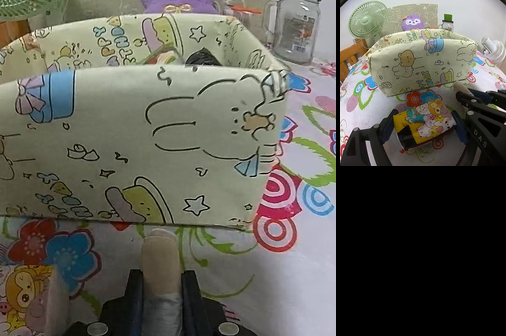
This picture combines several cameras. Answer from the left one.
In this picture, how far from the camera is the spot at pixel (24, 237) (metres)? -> about 0.152 metres
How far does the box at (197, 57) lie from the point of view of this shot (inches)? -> about 7.3 inches
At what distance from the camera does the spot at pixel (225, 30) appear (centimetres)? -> about 20.1 centimetres
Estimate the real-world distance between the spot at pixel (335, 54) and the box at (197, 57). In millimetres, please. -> about 511 millimetres
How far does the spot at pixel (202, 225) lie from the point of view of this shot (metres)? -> about 0.155 metres
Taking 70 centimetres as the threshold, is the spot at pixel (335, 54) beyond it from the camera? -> no
